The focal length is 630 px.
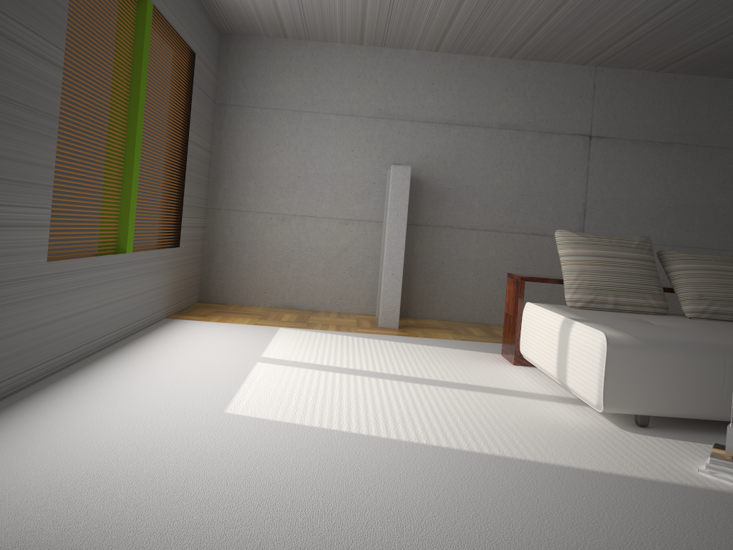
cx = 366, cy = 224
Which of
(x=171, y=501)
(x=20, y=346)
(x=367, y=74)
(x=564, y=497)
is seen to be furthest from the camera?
(x=367, y=74)

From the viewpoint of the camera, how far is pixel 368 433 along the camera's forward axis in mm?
3071

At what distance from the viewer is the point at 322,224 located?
7412mm

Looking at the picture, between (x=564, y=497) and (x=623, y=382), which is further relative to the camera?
(x=623, y=382)

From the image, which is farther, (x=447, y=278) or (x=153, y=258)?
(x=447, y=278)

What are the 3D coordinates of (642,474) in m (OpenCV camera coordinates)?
(1.23, 1.11, 2.81)

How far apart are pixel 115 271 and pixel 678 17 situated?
5.30 m

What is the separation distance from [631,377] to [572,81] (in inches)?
192

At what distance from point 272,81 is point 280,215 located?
61.7 inches

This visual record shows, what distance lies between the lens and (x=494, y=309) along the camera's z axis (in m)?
7.47

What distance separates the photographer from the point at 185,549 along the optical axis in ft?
6.14

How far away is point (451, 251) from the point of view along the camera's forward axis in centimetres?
746

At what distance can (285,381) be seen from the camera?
13.0 feet

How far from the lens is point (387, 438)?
3.02 m

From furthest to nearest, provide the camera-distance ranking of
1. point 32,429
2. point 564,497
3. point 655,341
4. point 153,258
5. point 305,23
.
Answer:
point 305,23 > point 153,258 > point 655,341 > point 32,429 > point 564,497

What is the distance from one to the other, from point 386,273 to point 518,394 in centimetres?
258

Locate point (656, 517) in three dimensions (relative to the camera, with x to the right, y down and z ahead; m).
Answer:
(1.08, 1.10, 2.37)

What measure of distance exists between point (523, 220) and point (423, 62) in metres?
2.21

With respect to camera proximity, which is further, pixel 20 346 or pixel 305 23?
pixel 305 23

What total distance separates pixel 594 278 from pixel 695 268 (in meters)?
0.84

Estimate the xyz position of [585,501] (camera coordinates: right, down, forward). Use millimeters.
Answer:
(853, 1078, 2460)

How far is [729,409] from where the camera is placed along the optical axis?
3492mm

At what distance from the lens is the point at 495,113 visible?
24.6 ft
